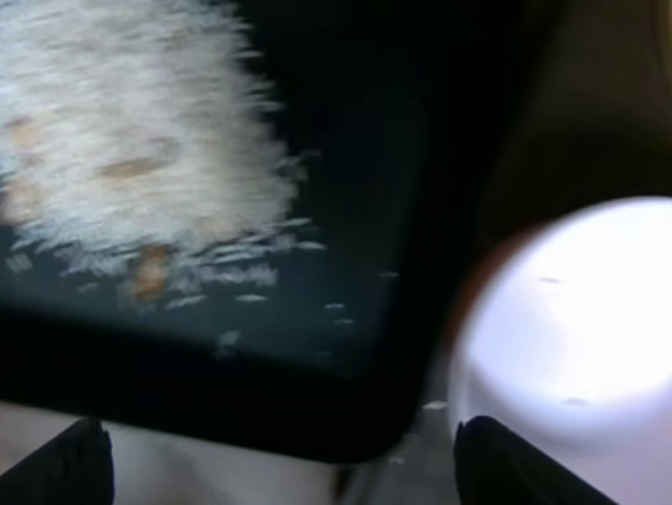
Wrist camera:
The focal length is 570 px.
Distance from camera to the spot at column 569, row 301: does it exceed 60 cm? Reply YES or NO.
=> NO
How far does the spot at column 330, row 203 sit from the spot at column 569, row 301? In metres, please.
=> 0.101 m
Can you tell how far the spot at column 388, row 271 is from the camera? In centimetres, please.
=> 22.1 cm
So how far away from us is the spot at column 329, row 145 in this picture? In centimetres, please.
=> 21.0 cm
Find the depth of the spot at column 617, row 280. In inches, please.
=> 9.1 in
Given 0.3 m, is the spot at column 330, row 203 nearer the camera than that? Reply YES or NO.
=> YES
